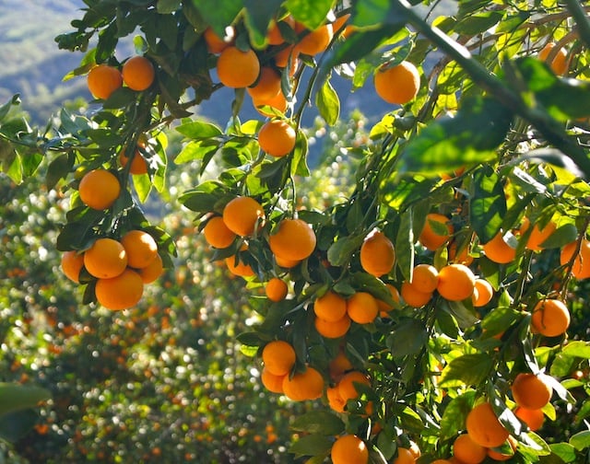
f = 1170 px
(1) Which is the more distant of the orange fruit at (x=120, y=290) and the green leaf at (x=458, y=138)? Return JSON.
Solution: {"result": "orange fruit"}
(2) Measure the orange fruit at (x=120, y=290) for me, longest side. Report lengths in meters. Return JSON.
Solution: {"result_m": 0.08}
(3) What is the real-world size of the green leaf at (x=458, y=138) at its longest in meters? Return JSON.
Solution: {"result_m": 0.09}
